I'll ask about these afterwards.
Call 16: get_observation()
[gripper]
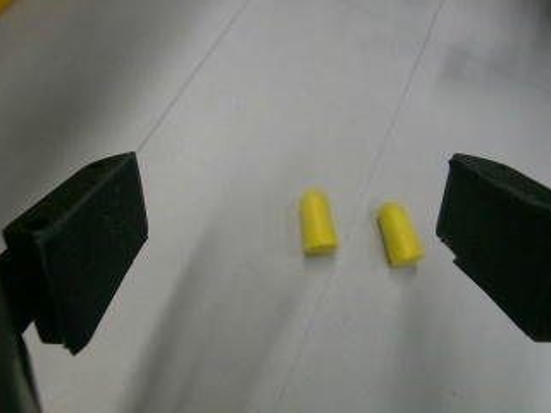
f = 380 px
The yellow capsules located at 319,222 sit 141 millimetres from the camera.
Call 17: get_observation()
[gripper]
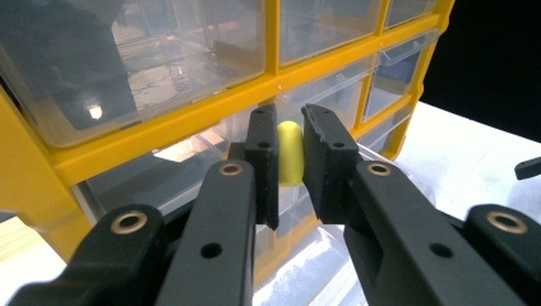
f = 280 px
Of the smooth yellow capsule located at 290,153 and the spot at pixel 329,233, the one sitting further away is the spot at pixel 329,233.
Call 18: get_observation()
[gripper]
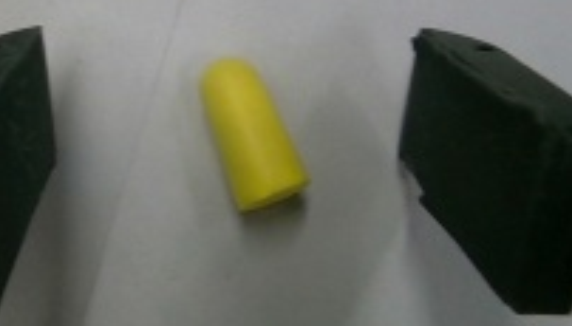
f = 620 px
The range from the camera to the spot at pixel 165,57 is 108 millimetres.
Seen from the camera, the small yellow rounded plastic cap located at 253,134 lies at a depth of 97 millimetres.
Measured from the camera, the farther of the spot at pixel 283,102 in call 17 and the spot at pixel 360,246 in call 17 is the spot at pixel 283,102 in call 17.
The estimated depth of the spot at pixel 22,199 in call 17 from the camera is 103 millimetres.
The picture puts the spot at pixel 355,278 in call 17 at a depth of 289 millimetres.
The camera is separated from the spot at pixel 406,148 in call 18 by 111 millimetres.
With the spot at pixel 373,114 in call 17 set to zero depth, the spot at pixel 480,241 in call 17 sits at -250 millimetres.
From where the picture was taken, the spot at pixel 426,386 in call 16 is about 134 millimetres away.
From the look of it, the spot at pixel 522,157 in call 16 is 179 millimetres from the camera.
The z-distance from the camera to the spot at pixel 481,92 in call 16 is 190 millimetres.
